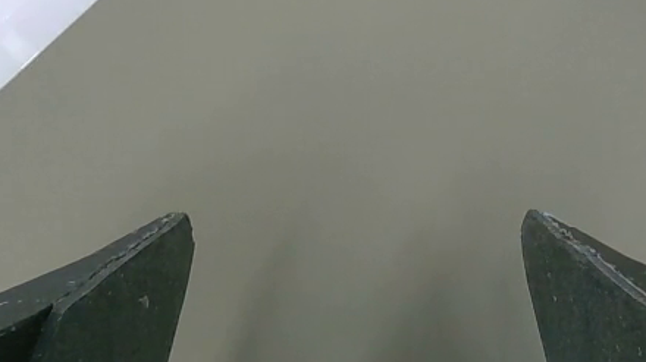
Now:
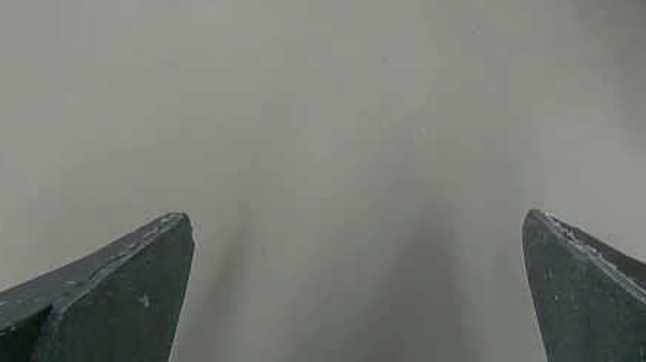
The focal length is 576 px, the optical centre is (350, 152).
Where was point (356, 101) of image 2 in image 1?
[545, 45]
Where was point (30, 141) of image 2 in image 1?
[263, 25]
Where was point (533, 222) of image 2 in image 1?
on the gripper
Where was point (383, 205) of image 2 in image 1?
[556, 132]
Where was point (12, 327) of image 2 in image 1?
on the gripper
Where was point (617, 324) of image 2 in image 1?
on the gripper
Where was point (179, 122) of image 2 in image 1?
[388, 33]
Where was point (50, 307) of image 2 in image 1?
on the gripper
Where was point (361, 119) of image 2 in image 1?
[548, 60]
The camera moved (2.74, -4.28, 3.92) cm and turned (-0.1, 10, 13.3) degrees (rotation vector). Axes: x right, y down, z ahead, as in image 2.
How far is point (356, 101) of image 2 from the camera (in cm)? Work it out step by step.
Match in image 1: (545, 45)
Lens distortion: small
Without the rotation = (545, 45) rotated by (0.1, -10, -13.3) degrees = (411, 19)
Parallax in y = 19 − 101 = -82 px
Pixels from centre = 19 − 152 = -133 px
Depth = (focal length × move down − pixels from centre × move ahead) ÷ parallax = (576 × (-4.28) − (-133) × 3.92) ÷ (-82) = (-2465.28 − (-521.36)) ÷ (-82) = -1943.92 ÷ (-82) = 23.7 cm
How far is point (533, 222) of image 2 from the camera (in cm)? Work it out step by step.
Match in image 1: it moves with the camera, so can't triangulate
Depth ≈ 14.1 cm
